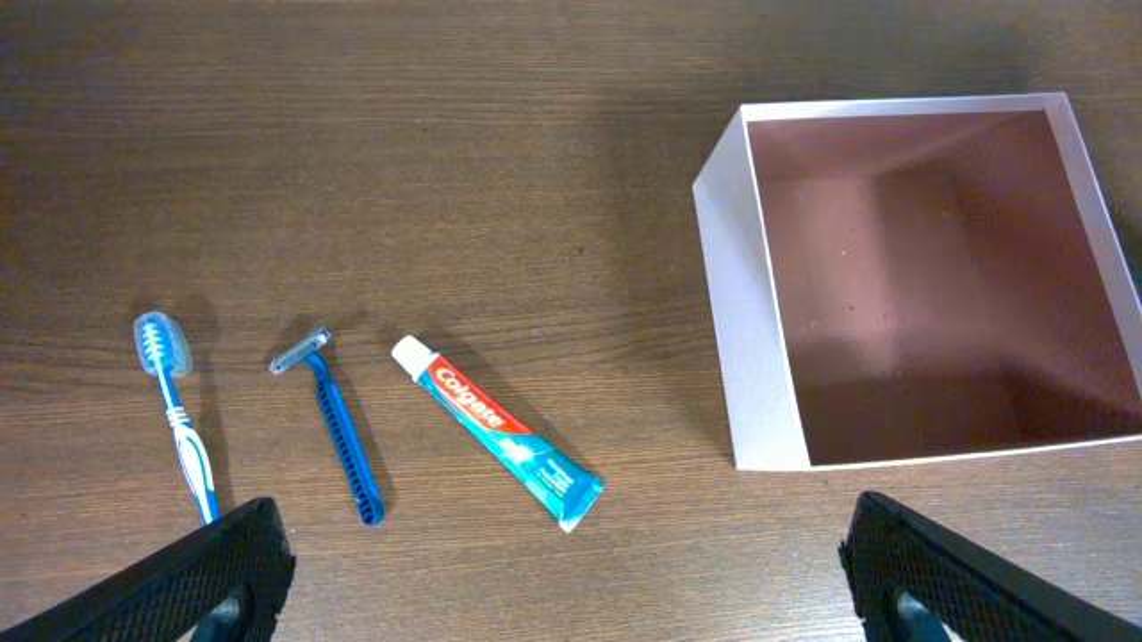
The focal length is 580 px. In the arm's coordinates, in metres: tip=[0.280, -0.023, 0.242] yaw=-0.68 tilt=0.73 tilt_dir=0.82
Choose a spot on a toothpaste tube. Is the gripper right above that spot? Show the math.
Toothpaste tube: pixel (564, 487)
Going straight down, the gripper lands at: (543, 496)
Error right in the picture ≈ 0.011 m
Error up in the picture ≈ 0.005 m
Picture right, in the arm's axes = (cos(yaw), sin(yaw)) = (cos(-0.68), sin(-0.68)) = (0.778, -0.629)
Picture up, in the arm's axes = (-sin(yaw), cos(yaw)) = (0.629, 0.778)
Move = error right * picture right + error up * picture up = 0.011 * (0.778, -0.629) + 0.005 * (0.629, 0.778) = (0.012, -0.003) m
Goal = tip + move = (0.280, -0.023) + (0.012, -0.003) = (0.292, -0.026) m
Distance to move = sqrt(0.012^2 + (-0.003)^2) = 0.012 m
Lined up (within 0.02 m)? 0.012 < 0.02, so yes
